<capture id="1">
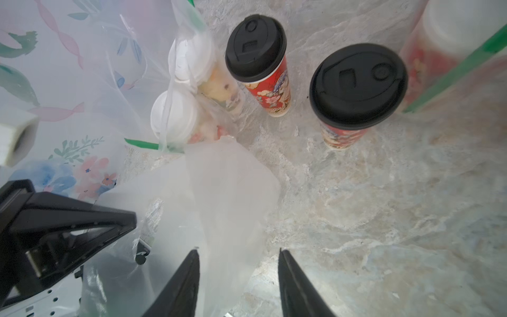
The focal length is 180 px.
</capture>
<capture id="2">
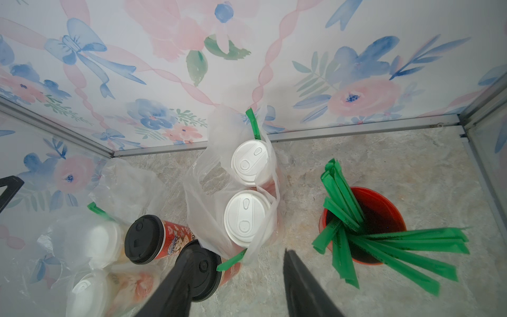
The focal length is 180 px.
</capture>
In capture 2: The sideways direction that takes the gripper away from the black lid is right.
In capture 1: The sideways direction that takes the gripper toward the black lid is right.
